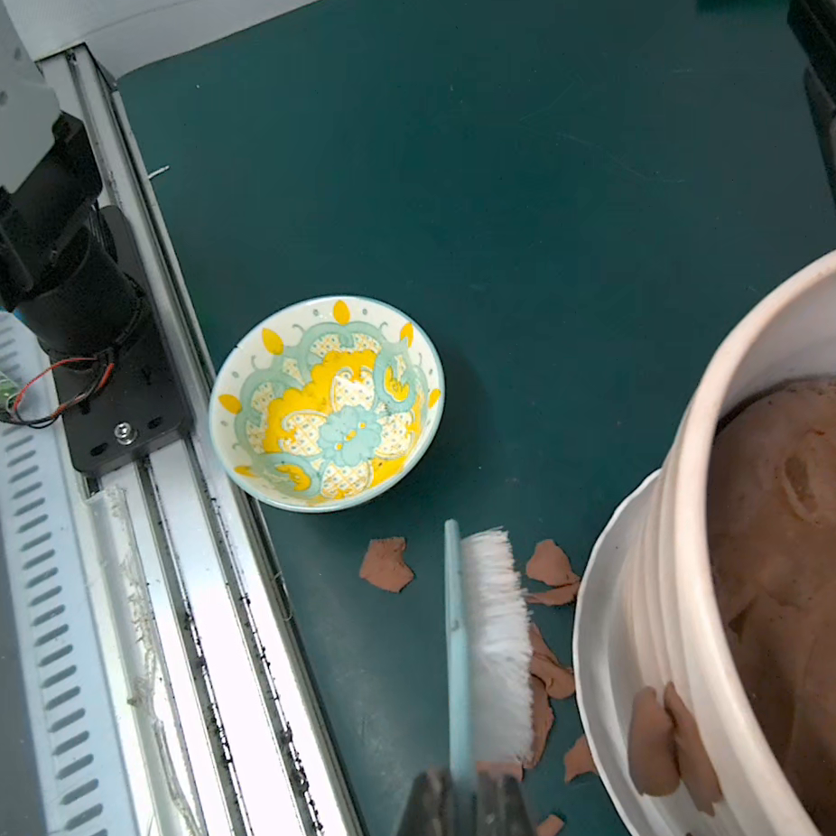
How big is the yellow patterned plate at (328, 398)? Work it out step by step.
Real span ≈ 12.7 cm
Edge pixels: (220, 457), (434, 350)
Span in the image = sqrt((434 - 220)^2 + (457 - 350)^2) = 239 px
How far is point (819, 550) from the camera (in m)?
0.205
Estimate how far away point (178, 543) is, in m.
0.356
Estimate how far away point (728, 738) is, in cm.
13.5
